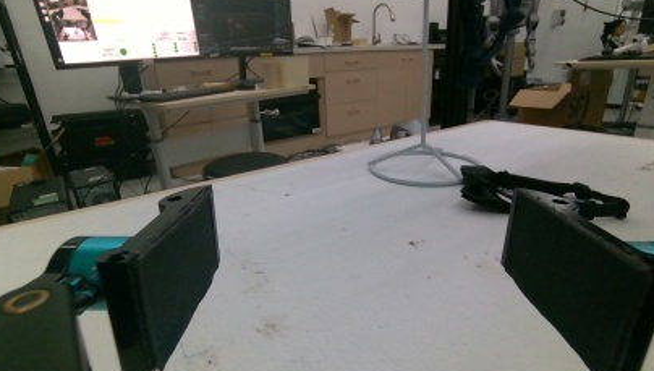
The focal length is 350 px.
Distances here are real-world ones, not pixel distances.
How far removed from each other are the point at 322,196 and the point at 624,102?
4.208 meters

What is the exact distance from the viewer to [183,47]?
163.0 centimetres

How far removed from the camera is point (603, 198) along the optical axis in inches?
11.83

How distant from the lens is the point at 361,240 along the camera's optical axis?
0.902 feet

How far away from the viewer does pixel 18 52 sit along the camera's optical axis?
6.487 feet

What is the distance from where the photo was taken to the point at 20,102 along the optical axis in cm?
235.4

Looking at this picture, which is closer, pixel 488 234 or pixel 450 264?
pixel 450 264

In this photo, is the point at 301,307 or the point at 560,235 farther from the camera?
the point at 301,307

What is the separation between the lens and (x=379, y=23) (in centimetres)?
328.9

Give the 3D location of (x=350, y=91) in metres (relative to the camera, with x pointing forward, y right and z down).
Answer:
(3.052, 0.202, -0.813)

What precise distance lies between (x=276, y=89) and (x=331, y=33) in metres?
1.621

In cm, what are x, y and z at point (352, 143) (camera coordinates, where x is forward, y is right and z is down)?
(315.6, 22.4, -37.6)

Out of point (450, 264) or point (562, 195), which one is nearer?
point (450, 264)

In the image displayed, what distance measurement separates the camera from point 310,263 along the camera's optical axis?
249 mm

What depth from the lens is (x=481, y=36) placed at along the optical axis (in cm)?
37.8

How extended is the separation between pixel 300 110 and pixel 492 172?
2.650 m

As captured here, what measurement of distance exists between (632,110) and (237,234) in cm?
452.6
